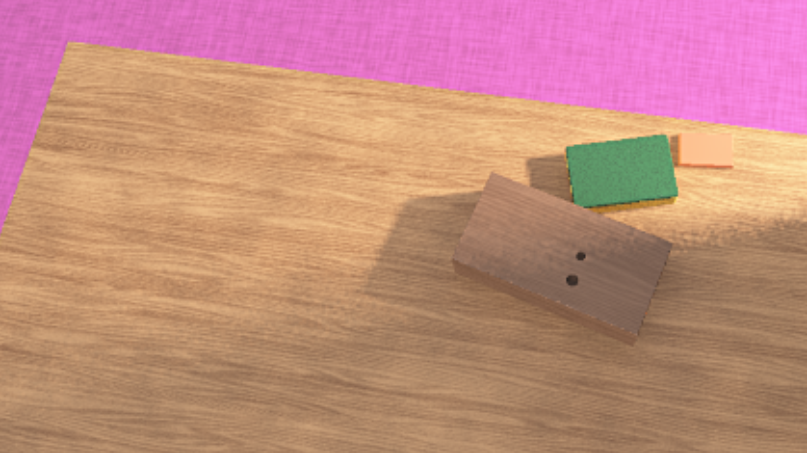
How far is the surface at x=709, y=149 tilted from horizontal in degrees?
around 0°

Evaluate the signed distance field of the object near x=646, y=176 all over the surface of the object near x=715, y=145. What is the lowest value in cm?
around 1 centimetre

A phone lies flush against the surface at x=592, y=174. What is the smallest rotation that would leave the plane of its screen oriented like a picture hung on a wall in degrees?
around 90°

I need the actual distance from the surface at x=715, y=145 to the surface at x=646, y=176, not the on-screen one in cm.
around 9 centimetres

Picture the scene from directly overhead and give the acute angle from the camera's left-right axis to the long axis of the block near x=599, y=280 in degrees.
around 25°

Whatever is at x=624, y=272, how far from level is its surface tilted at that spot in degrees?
around 0°

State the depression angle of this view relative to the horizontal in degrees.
around 70°

